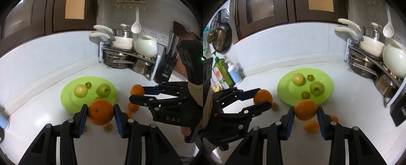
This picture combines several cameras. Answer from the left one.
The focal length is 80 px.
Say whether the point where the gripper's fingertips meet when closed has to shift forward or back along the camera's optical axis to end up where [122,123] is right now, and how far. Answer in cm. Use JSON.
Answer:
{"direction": "back", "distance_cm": 5.5}

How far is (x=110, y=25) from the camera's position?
504 mm

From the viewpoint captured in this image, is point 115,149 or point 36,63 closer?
point 115,149

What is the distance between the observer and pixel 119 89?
1.139ft

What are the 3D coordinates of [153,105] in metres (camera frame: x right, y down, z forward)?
(0.078, 0.028, 0.093)

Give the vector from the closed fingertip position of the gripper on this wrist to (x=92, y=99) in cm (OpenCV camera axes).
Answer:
(-3.0, 1.5, 16.0)

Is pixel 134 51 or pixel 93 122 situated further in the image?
pixel 134 51

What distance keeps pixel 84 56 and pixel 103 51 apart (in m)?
0.151

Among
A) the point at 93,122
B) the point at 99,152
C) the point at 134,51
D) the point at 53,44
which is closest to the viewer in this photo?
the point at 93,122

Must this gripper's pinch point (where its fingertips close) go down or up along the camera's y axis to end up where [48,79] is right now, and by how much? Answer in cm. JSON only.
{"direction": "up", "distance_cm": 6.7}

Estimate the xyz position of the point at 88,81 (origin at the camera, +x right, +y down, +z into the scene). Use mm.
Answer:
(-54, -18, 335)

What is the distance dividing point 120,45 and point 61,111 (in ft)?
1.576

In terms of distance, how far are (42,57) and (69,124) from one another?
34.9cm

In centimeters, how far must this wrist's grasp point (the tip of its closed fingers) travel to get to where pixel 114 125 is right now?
12.6

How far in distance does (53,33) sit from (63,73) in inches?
9.58

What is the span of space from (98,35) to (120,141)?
1.743 ft

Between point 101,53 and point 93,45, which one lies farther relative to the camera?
point 101,53

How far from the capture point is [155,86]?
13.8 cm

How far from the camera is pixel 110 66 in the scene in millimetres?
531

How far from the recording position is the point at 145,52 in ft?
1.166

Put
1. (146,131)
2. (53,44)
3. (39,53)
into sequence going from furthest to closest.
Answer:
(53,44) > (39,53) > (146,131)

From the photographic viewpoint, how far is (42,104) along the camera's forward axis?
0.255 metres

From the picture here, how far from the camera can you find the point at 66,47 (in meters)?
0.349

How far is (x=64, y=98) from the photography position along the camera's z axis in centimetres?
26.9

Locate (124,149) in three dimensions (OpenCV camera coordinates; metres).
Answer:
(0.064, 0.169, 0.150)

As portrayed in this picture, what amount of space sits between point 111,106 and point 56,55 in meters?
0.366

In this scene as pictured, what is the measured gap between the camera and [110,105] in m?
0.113
